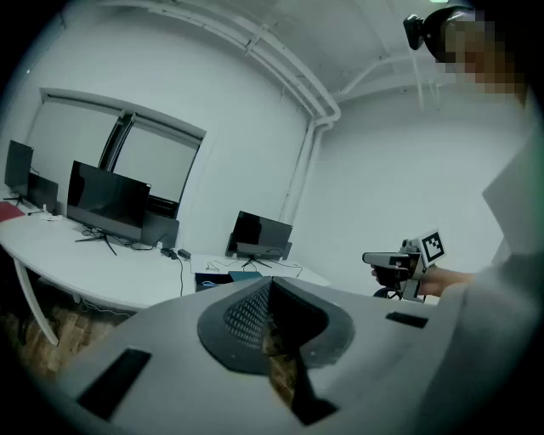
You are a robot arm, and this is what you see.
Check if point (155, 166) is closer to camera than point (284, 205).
yes
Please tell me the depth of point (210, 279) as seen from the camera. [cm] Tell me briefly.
70.1 centimeters or so.
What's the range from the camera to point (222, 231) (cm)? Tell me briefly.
Somewhere near 119.1 centimeters.
